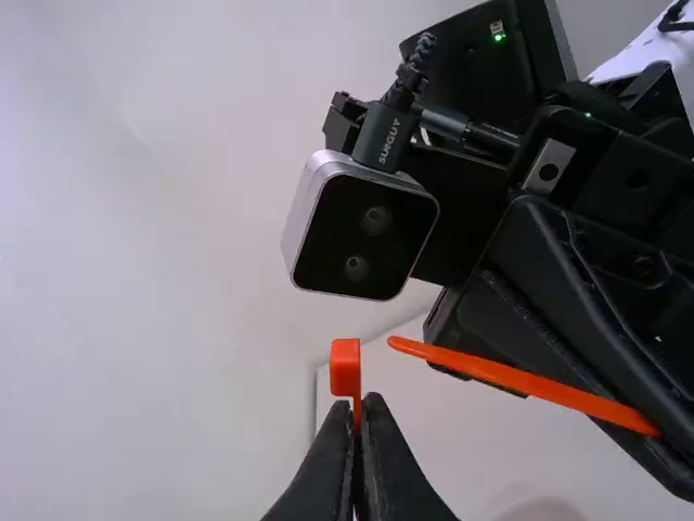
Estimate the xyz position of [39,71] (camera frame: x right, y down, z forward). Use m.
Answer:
(-0.509, -0.311, 0.674)

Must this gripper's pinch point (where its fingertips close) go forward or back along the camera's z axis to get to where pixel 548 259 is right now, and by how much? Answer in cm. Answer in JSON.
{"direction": "forward", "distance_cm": 2.0}

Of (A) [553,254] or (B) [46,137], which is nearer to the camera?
(A) [553,254]

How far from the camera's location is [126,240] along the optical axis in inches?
25.88

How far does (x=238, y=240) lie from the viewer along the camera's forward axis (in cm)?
94.6

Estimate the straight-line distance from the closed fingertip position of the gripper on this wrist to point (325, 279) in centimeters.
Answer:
5.6

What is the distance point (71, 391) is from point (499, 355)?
46.7 cm

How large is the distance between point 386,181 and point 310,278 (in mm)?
39

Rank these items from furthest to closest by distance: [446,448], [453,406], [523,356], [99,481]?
[453,406], [446,448], [99,481], [523,356]

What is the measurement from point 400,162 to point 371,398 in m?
0.081

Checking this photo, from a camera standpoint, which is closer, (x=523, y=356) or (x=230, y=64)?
(x=523, y=356)

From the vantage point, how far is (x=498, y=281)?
0.434ft

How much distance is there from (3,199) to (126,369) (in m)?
0.243

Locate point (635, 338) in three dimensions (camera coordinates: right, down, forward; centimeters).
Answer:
(6.4, 1.7, 9.6)

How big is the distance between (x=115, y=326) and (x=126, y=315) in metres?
0.032

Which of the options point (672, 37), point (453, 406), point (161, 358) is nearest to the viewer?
point (672, 37)

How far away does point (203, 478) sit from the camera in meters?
0.550

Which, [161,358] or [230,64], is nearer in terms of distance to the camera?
[161,358]

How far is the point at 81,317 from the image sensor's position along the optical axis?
50.4cm

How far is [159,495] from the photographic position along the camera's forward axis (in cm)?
47.6

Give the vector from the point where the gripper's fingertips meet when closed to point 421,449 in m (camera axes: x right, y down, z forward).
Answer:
(0.108, 0.276, 0.611)

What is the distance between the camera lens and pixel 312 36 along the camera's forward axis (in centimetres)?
79.6

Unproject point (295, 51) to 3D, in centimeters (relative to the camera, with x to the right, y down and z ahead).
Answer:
(-11.6, -40.7, 80.4)

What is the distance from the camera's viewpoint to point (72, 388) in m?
0.445

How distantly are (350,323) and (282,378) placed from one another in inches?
8.96

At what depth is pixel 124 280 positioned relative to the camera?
60.5 centimetres

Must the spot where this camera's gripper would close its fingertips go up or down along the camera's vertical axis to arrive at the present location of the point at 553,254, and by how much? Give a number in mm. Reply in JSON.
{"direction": "up", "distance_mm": 37}
